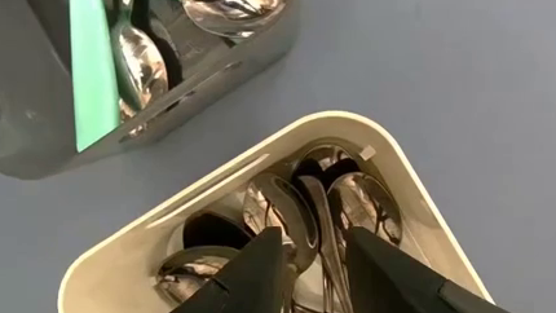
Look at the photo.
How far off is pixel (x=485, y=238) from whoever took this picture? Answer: 207 mm
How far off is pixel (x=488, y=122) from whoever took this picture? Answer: 206 mm
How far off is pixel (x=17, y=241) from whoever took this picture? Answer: 244 mm
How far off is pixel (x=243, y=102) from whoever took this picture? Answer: 222 mm
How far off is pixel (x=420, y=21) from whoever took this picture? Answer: 209 mm
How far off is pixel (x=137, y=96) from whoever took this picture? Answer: 218 mm
